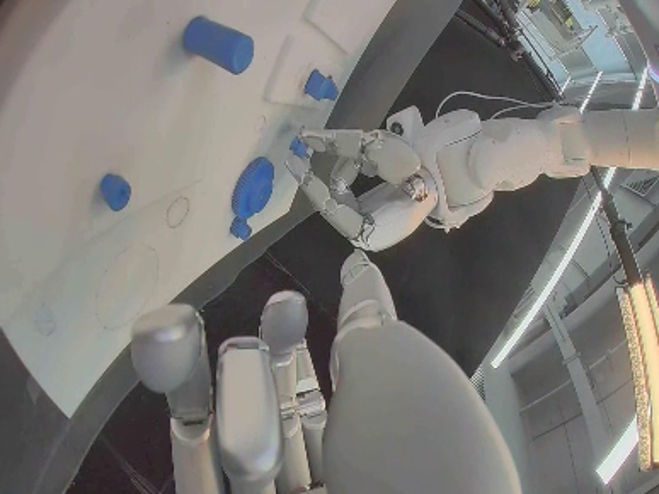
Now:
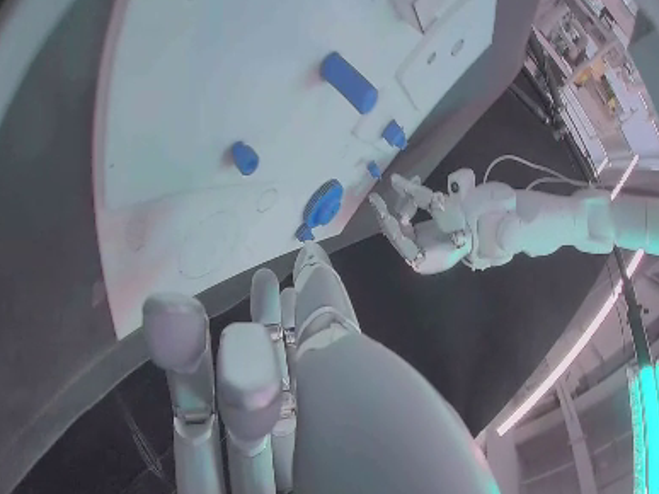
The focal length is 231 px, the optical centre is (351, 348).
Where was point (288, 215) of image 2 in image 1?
[213, 216]
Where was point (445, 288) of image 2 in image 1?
[416, 236]
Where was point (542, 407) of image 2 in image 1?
[532, 332]
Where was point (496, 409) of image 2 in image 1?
[488, 344]
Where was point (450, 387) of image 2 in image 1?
[437, 334]
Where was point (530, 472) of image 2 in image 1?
[528, 398]
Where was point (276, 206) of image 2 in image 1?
[193, 214]
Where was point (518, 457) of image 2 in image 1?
[515, 385]
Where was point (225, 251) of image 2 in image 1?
[149, 284]
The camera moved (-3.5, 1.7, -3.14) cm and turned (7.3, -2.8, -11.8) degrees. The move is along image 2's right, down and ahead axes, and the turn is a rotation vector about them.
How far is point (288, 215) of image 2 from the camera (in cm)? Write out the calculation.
Match in image 1: (213, 216)
Lens distortion: too large to triangulate
Depth by eye ≈ 24.7 cm
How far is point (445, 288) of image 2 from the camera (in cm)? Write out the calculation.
Match in image 1: (416, 236)
Lens distortion: too large to triangulate
Depth by eye ≈ 93.5 cm
